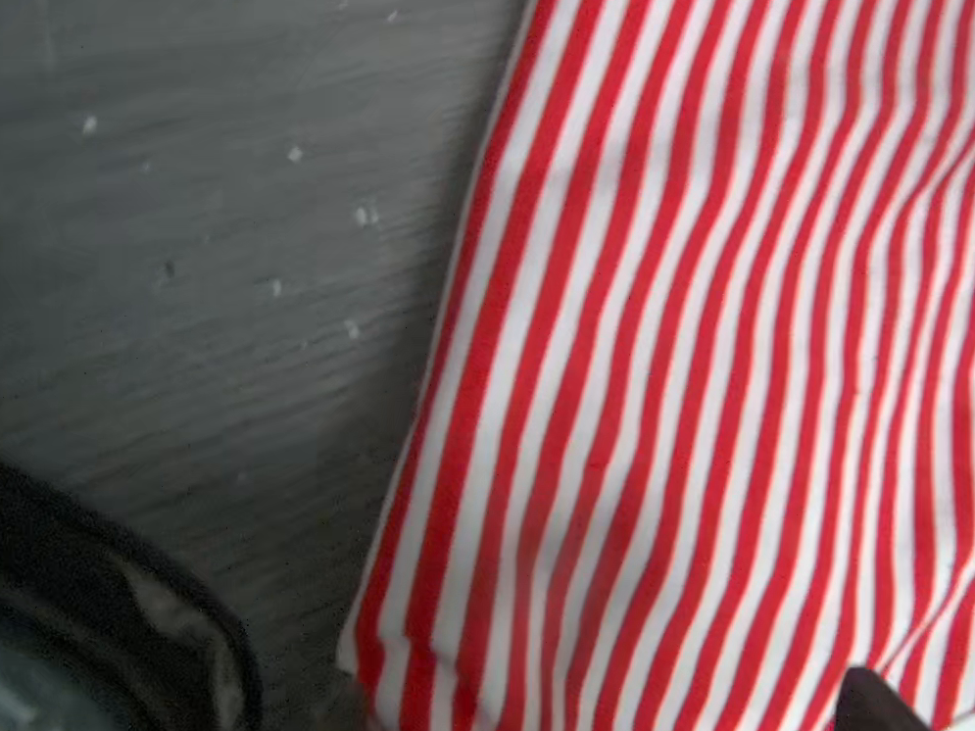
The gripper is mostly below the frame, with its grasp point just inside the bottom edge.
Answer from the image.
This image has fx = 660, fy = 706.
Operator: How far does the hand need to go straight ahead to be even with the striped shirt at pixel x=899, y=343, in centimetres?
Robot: 8.4 cm.
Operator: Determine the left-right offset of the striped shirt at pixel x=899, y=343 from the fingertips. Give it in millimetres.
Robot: Right: 80 mm.
